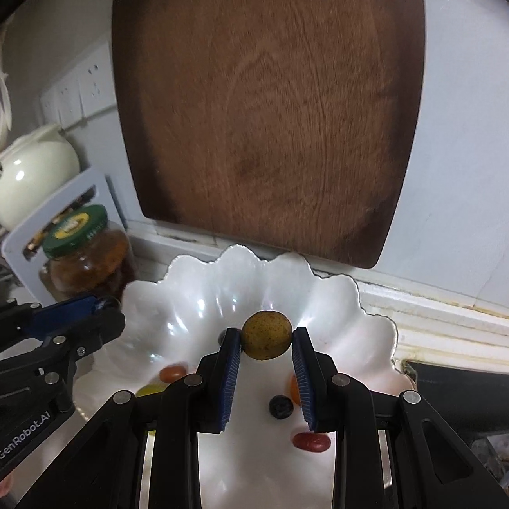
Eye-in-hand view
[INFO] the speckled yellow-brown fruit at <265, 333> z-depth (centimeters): 11.5
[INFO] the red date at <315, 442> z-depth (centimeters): 16.0
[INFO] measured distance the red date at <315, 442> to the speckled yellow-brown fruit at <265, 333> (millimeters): 128
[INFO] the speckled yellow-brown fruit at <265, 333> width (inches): 1.0
